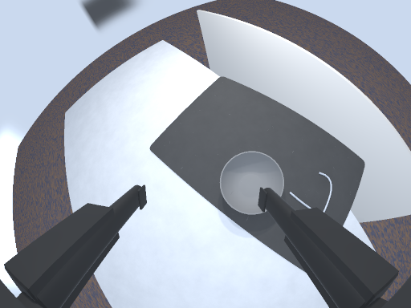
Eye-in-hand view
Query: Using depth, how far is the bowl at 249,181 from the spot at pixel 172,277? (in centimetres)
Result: Roughly 35.6 cm in a straight line.
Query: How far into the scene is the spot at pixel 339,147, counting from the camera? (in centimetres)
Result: Roughly 41.5 cm.
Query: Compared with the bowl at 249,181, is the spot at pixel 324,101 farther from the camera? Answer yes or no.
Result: yes
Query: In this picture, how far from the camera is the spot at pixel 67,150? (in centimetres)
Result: Somewhere near 64.9 cm.
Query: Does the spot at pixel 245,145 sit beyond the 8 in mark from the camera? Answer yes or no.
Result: yes
